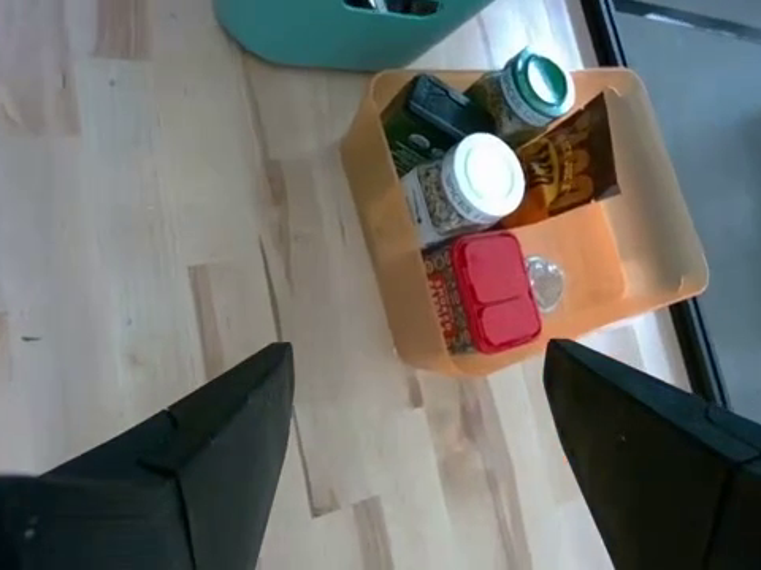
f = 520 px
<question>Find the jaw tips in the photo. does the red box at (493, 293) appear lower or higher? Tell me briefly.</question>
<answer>In the photo, the red box at (493, 293) appears higher than the jaw tips.</answer>
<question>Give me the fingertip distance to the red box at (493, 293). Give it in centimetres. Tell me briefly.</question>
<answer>About 17.8 centimetres.</answer>
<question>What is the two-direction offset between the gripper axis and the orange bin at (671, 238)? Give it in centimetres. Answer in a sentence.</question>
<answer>It's 22.3 centimetres to the right and 5.8 centimetres down.</answer>
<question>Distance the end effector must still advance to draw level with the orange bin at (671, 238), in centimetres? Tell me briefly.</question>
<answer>Around 30.7 centimetres to go.</answer>
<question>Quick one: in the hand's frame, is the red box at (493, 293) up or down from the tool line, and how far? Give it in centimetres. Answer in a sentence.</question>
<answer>In the end effector's frame, the vertical correction needed to align with the red box at (493, 293) is 4.9 centimetres down.</answer>
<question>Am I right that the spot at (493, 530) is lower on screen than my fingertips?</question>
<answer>Yes.</answer>
